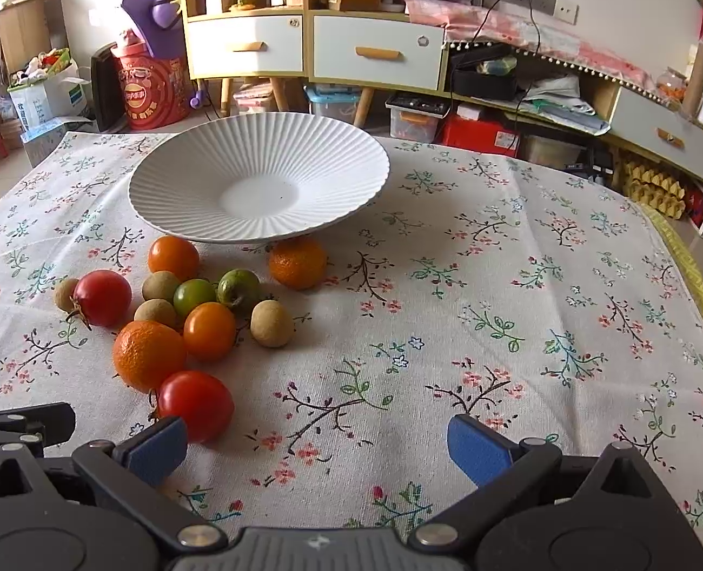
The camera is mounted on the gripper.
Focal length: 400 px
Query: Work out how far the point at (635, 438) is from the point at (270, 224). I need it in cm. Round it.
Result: Looks like 29 cm.
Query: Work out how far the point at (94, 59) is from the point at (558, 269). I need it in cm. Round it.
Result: Looks like 147 cm.
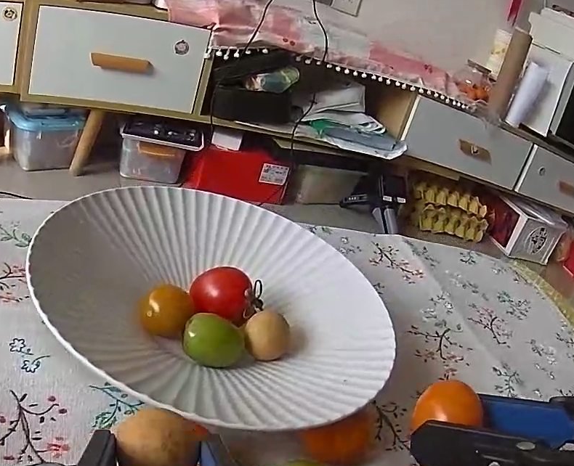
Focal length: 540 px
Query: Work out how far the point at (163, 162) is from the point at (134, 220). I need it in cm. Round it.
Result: Looks like 93 cm.
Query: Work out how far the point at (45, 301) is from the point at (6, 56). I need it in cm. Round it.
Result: Looks like 94 cm.
